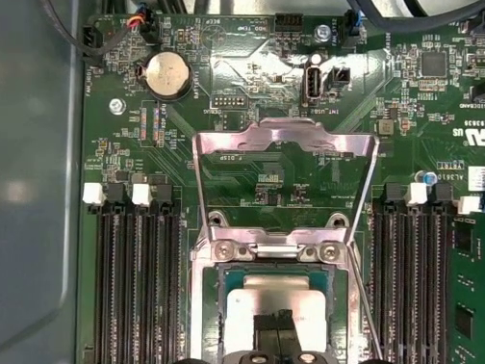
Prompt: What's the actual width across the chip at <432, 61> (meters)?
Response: 0.011 m

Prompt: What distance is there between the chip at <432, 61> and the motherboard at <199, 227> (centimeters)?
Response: 13.2 cm

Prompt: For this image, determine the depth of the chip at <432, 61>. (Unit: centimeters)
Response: 17.6 cm

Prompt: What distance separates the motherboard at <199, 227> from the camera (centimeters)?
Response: 17.3 cm

